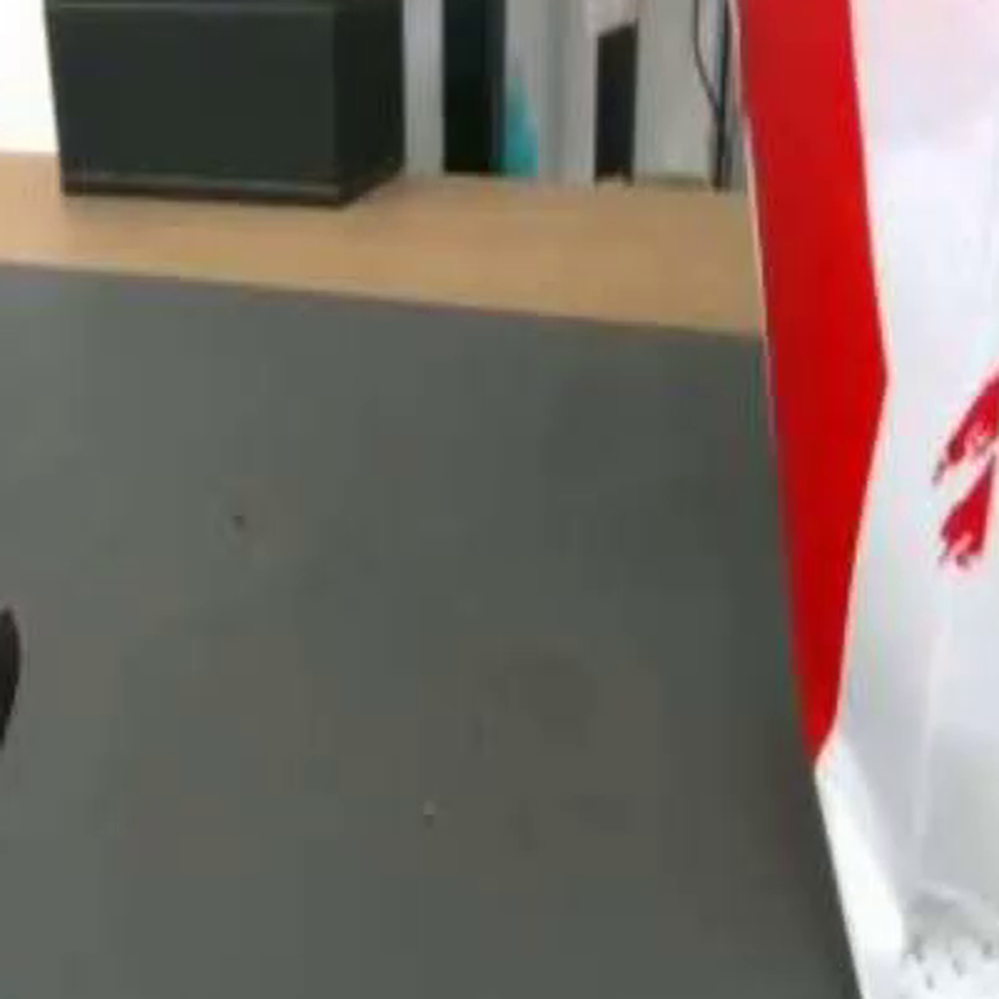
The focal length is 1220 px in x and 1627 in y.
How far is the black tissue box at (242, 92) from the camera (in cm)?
79.7
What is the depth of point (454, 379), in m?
0.51
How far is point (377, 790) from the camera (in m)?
0.30
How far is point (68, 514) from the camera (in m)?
0.42
